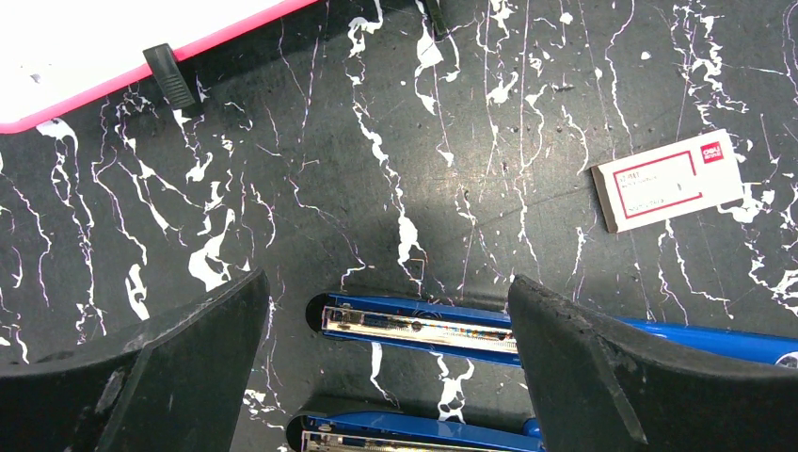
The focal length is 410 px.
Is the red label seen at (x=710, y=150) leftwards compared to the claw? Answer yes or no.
no
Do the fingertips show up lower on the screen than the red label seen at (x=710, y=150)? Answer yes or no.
yes
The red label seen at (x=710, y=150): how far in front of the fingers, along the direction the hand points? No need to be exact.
0.09 m
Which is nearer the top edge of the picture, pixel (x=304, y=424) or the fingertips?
the fingertips
